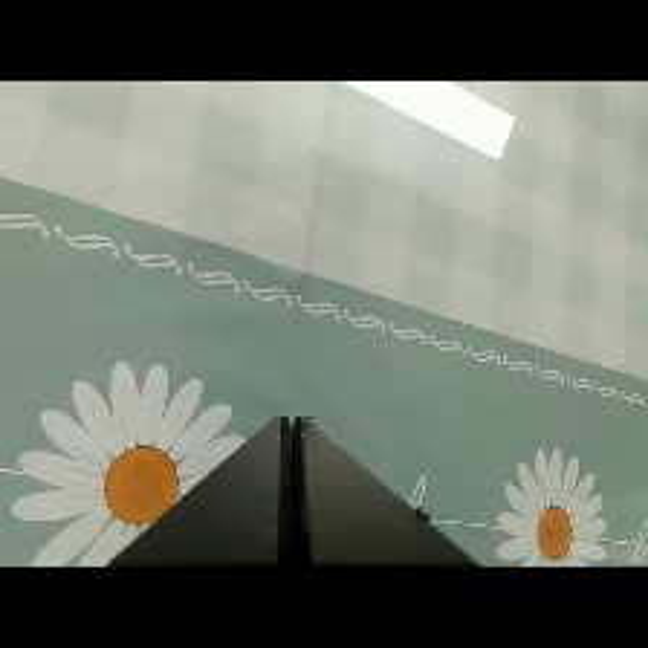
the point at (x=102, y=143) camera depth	35.0 cm
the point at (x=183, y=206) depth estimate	37.1 cm
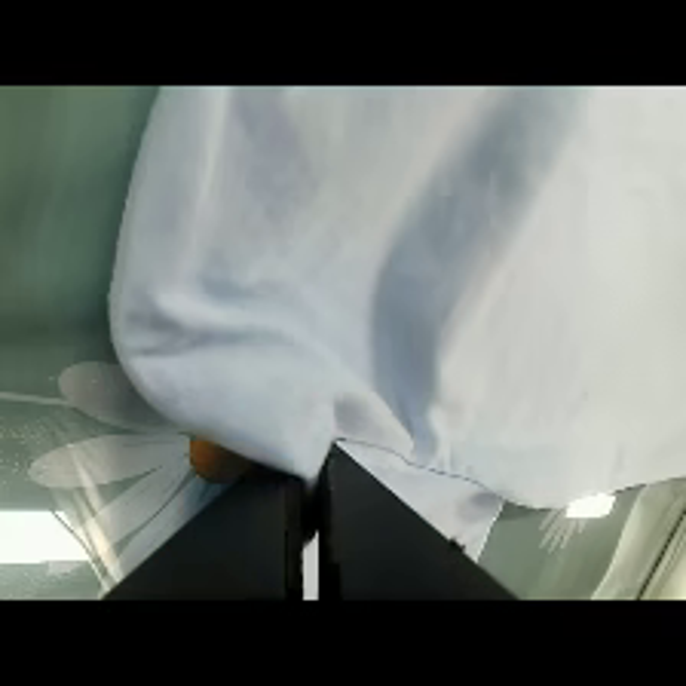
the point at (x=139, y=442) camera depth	18.3 cm
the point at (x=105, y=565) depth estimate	19.0 cm
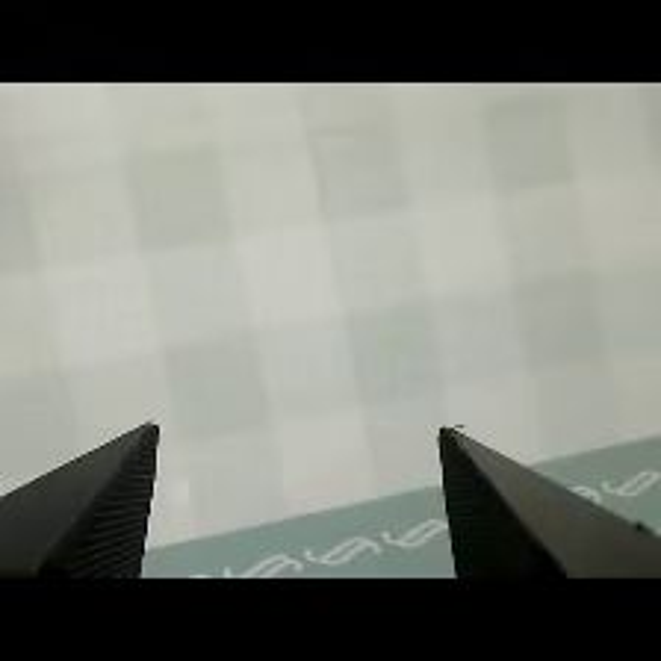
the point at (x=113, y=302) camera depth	29.0 cm
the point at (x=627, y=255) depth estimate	32.4 cm
